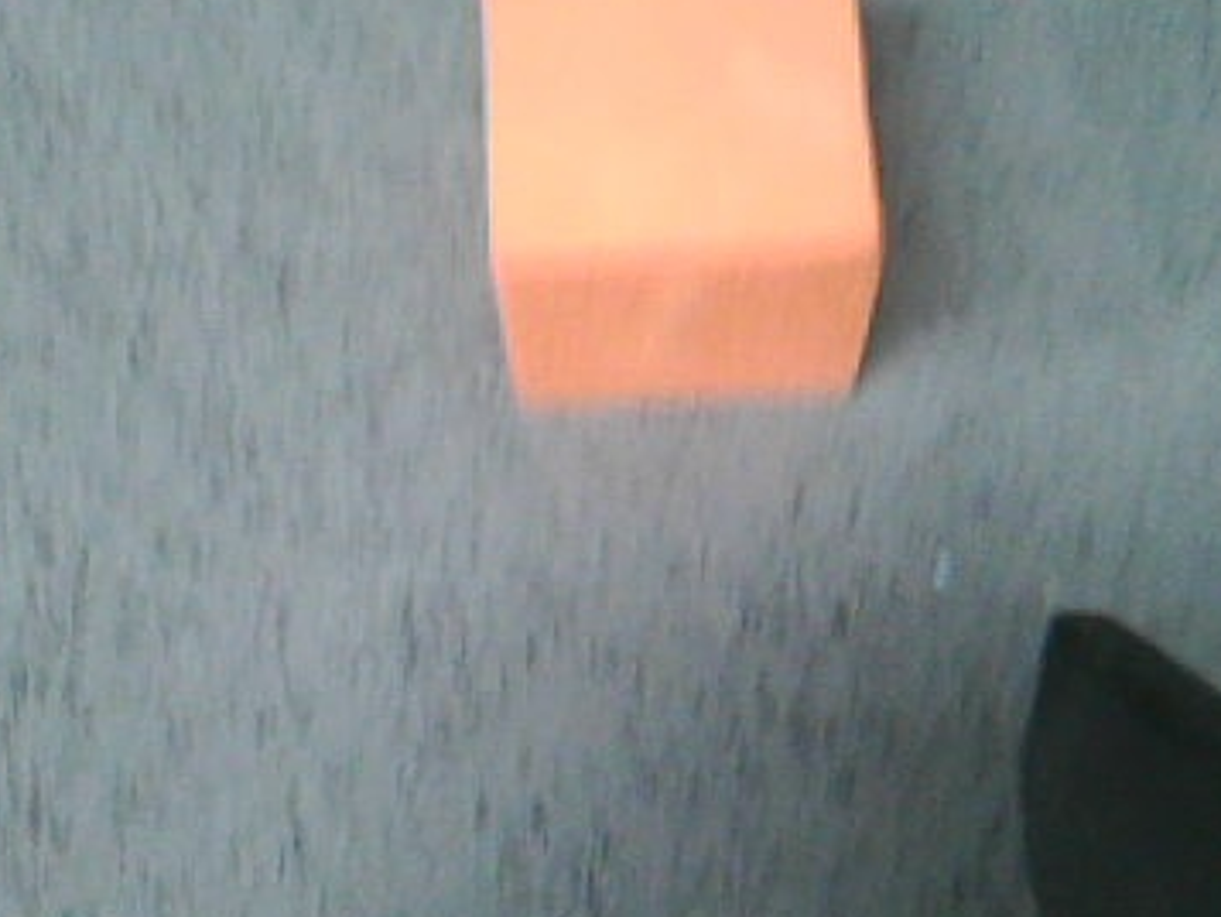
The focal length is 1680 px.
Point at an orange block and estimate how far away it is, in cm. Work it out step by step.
Pixel: (678, 121)
Opposite edges: (490, 148), (869, 131)
Size in the image = √((869 - 490)² + (148 - 131)²) = 379 px
True size ≈ 5.7 cm
Depth = focal length · true size / size in the image = 1680 · 5.7 / 379 = 25.3 cm
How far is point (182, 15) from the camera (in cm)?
34.9
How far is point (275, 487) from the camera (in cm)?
30.2
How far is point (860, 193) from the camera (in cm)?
24.9
